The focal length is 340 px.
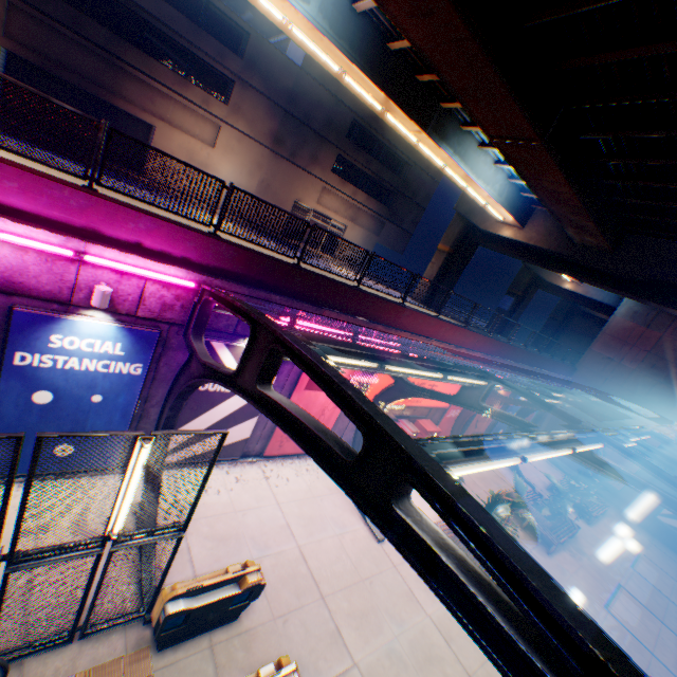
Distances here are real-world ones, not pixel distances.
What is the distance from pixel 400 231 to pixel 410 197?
360 centimetres

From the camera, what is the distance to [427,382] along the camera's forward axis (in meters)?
15.7

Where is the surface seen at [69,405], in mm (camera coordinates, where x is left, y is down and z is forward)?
(6310, 1574, 7934)

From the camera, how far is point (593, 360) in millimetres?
26734

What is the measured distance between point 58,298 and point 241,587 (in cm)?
710

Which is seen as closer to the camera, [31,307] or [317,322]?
[31,307]

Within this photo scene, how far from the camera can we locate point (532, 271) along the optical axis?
34719 mm

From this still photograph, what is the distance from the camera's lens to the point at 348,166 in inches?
1251

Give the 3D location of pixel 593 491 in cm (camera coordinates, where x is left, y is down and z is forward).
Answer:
(-1565, 936, 2073)

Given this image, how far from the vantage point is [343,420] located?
46.5 ft

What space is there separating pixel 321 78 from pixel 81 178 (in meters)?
26.2

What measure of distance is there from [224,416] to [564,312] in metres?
48.1

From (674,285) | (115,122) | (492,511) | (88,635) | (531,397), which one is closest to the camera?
(88,635)

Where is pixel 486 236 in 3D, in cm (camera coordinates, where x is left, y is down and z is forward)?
(-1121, -776, 2572)

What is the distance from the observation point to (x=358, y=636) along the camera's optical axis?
8477mm

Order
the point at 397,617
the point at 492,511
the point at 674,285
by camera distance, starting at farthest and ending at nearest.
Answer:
1. the point at 674,285
2. the point at 492,511
3. the point at 397,617

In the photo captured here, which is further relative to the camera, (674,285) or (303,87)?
(303,87)

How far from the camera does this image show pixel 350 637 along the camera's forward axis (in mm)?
8375

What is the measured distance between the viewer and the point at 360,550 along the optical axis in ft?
35.6

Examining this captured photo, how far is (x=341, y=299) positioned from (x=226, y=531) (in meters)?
7.50

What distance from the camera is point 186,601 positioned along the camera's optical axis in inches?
255

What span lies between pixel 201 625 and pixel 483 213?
2671 cm

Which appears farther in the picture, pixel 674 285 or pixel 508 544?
pixel 674 285
